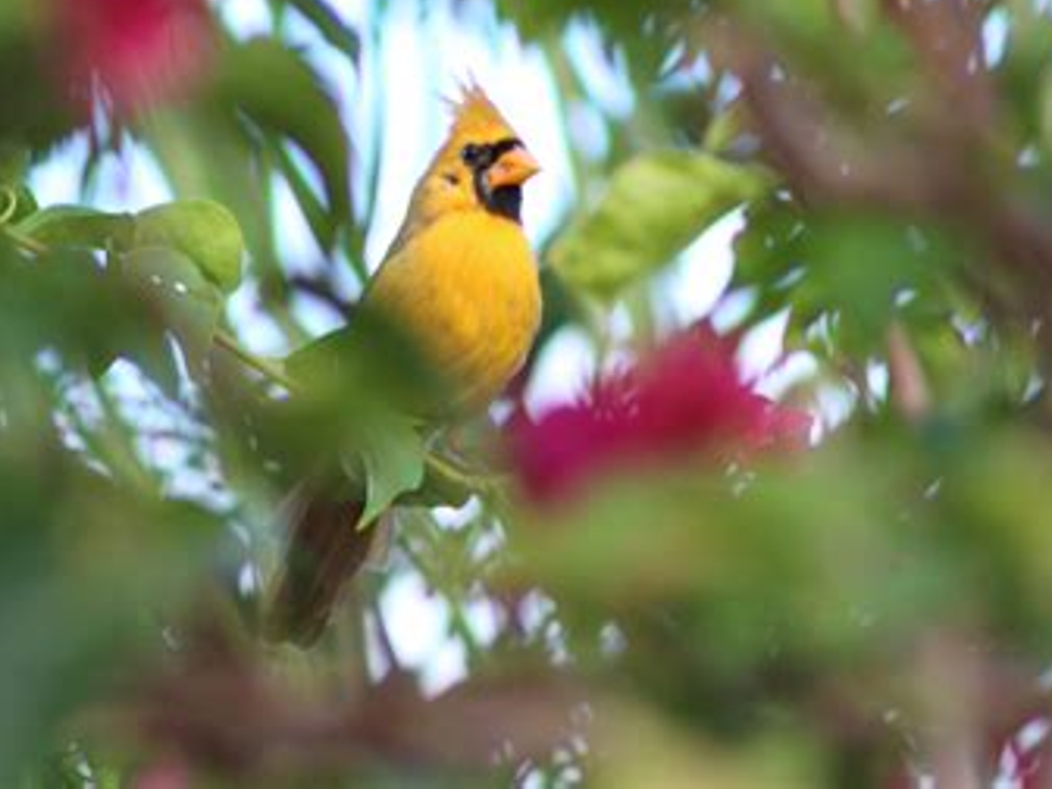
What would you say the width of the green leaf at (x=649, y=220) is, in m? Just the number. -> 0.040
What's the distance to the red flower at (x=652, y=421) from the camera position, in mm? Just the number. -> 1215
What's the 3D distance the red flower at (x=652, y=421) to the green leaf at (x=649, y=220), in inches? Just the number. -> 17.4
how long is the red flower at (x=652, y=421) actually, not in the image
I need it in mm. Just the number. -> 88
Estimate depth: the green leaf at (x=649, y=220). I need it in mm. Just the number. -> 1653
